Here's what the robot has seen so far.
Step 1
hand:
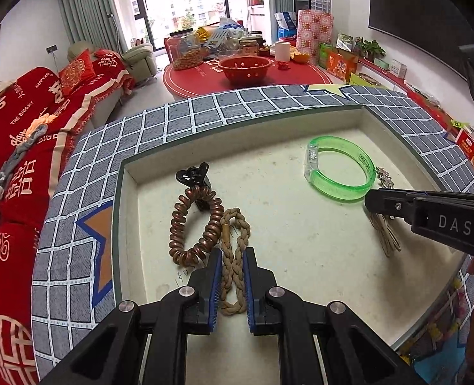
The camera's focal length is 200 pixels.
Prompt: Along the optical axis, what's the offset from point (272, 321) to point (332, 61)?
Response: 159.9 centimetres, approximately.

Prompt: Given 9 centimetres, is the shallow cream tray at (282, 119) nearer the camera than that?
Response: no

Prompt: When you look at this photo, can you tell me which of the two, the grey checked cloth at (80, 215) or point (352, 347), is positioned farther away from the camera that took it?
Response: That would be the grey checked cloth at (80, 215).

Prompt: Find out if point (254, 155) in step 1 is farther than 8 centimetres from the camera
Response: yes

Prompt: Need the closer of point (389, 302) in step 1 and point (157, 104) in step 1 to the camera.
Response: Point (389, 302) in step 1, by the look of it.

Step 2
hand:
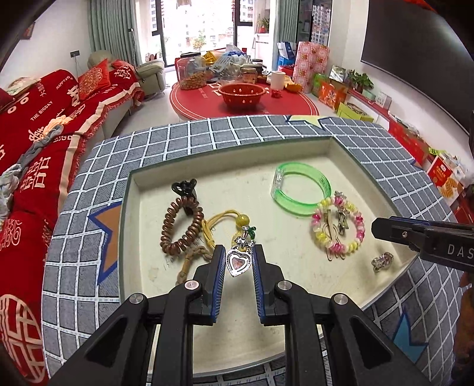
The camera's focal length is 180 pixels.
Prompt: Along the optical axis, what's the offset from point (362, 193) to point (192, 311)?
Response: Approximately -14.4 centimetres.

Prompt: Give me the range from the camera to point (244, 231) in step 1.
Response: It's about 14.1 centimetres away.

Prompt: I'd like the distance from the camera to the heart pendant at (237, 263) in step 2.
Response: That's 12.2 centimetres.

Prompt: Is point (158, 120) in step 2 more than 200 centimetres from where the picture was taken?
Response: no

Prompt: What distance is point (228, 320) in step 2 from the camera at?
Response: Close to 12.7 centimetres.

